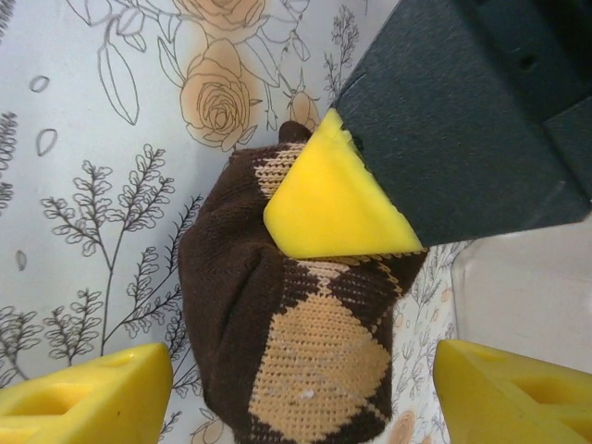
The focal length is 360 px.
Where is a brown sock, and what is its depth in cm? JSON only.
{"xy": [290, 337], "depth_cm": 8.7}
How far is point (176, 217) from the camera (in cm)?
11.3
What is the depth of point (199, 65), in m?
0.110
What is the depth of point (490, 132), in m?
0.067
